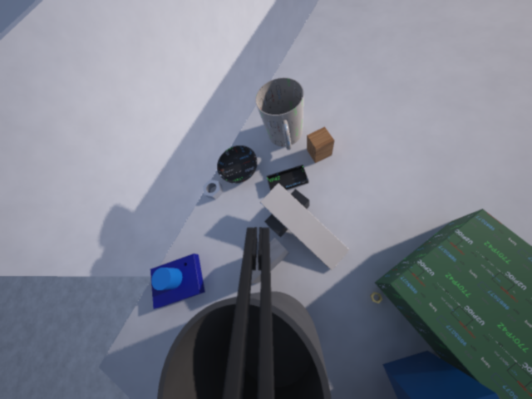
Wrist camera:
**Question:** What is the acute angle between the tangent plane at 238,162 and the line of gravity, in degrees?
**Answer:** ~90°

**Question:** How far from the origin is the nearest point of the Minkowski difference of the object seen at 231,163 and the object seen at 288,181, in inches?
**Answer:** ~1 in

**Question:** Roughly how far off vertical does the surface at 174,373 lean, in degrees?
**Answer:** ~0°

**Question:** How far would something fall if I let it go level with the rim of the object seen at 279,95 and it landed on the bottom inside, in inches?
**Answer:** ~4 in

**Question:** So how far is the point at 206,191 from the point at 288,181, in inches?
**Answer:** ~6 in

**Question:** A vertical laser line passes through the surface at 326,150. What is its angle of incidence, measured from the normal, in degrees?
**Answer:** ~90°

